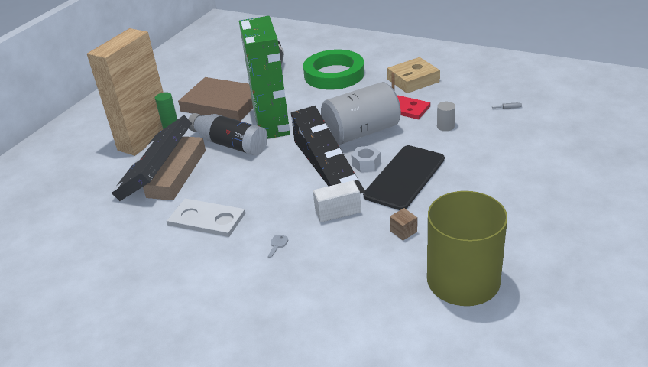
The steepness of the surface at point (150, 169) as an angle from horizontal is 55°.
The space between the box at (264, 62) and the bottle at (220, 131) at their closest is 0.8 centimetres.
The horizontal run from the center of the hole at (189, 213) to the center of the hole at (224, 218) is 5.4 centimetres.
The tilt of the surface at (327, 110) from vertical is 1°.
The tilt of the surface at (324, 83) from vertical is 0°.
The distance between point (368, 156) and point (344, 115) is 7.3 centimetres.
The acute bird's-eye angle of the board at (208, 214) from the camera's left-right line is 20°.
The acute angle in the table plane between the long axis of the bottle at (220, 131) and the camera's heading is 54°.
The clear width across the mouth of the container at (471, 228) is 8.5 centimetres.
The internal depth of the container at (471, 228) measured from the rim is 10.0 centimetres.
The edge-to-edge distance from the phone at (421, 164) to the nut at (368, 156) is 1.4 centimetres.
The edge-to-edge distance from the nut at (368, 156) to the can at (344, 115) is 2.5 centimetres.
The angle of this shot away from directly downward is 53°.
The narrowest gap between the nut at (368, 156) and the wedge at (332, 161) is 1.1 centimetres.
